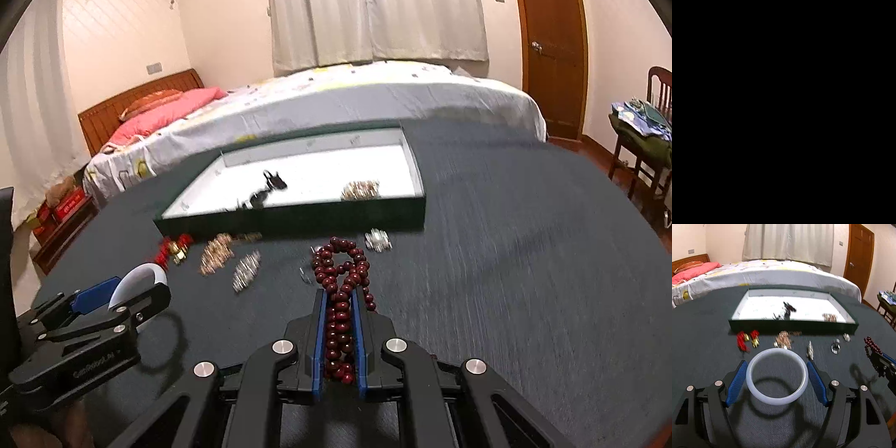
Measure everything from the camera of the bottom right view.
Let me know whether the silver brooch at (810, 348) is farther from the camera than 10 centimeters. Yes
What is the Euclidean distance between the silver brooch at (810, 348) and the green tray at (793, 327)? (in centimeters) 6.1 centimeters
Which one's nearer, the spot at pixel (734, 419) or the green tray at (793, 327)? the spot at pixel (734, 419)
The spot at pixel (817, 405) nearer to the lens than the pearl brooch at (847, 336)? Yes
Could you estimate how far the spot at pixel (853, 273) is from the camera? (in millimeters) Somewhere near 1683 millimeters.
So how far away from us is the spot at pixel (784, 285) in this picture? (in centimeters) Approximately 55.7 centimeters.
